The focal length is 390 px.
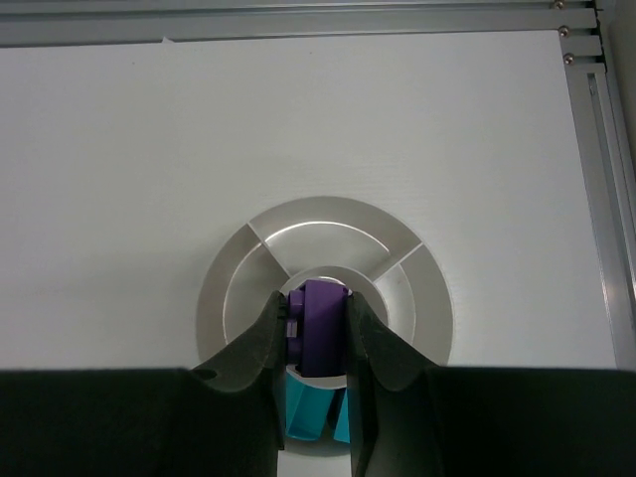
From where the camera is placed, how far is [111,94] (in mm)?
325

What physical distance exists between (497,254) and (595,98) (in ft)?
0.639

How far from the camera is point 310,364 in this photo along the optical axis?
0.123m

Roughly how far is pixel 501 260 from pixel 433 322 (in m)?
0.127

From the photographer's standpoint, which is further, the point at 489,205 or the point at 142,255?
the point at 489,205

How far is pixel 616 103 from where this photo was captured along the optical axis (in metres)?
0.377

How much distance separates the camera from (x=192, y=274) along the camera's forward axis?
1.014ft

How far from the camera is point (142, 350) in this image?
0.299 meters

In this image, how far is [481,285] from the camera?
1.064ft

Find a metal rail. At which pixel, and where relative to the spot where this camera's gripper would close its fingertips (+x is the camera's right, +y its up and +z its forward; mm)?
(596,199), offset (250, 61, 202)

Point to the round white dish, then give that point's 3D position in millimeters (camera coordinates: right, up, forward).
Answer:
[214, 298], at (-69, -37, 248)

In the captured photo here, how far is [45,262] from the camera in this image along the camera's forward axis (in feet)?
0.993

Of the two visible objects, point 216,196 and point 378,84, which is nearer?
point 216,196

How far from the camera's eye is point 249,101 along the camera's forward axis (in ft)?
1.091

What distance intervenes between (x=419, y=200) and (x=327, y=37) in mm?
168

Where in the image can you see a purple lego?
(320,333)

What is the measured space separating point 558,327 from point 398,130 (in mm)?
214

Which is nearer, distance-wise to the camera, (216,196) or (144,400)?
(144,400)

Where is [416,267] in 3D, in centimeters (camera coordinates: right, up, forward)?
(5.8, -1.6, 24.1)

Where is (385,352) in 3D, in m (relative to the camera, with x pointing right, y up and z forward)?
(0.014, -0.025, 0.088)
